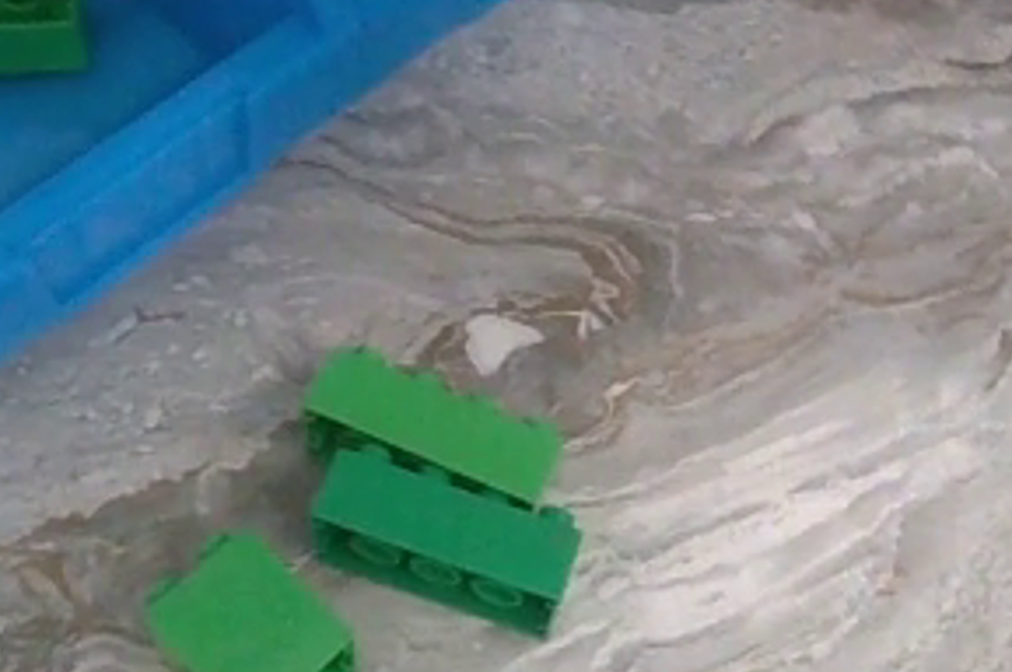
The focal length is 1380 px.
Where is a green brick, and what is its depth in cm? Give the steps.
Pixel: (362, 404)
Edges: (311, 393), (558, 457)
Size in pixels = sqrt((558 - 311)^2 + (457 - 393)^2) = 255 px
Physical size: about 6.4 cm
Distance from the camera = focal length * physical size / size in pixels = 1380 * 6.4 / 255 = 34.6 cm
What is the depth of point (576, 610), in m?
0.36
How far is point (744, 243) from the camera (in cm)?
41.6
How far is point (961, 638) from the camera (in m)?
0.36
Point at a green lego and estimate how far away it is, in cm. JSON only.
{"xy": [253, 638], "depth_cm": 31.3}
